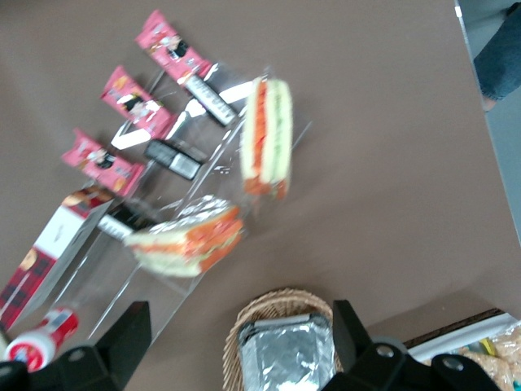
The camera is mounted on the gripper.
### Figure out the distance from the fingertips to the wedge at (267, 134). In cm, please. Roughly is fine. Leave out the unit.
21

